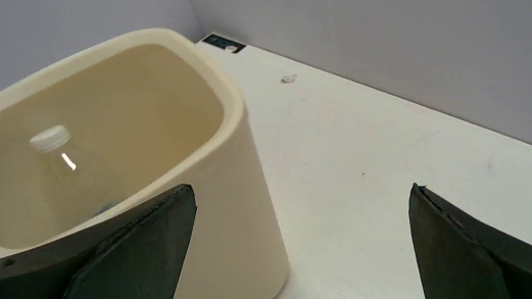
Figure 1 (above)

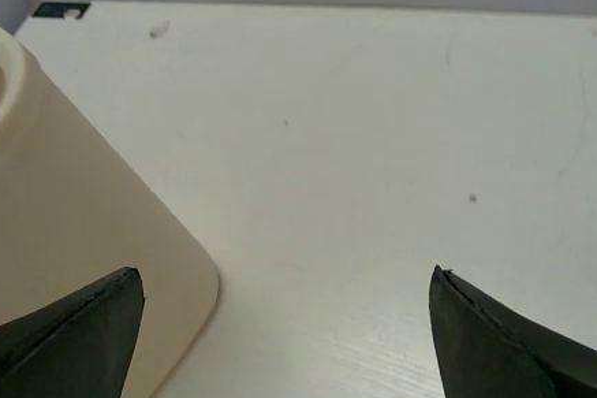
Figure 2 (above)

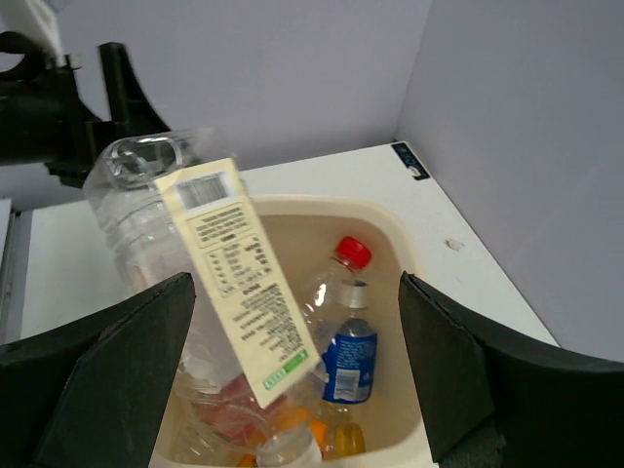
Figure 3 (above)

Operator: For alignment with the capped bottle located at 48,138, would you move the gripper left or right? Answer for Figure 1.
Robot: left
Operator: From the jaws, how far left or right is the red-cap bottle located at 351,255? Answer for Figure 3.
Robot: 4 centimetres right
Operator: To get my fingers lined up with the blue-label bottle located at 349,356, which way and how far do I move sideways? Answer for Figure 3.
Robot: 4 centimetres right
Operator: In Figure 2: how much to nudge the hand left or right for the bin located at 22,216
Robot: 14 centimetres left
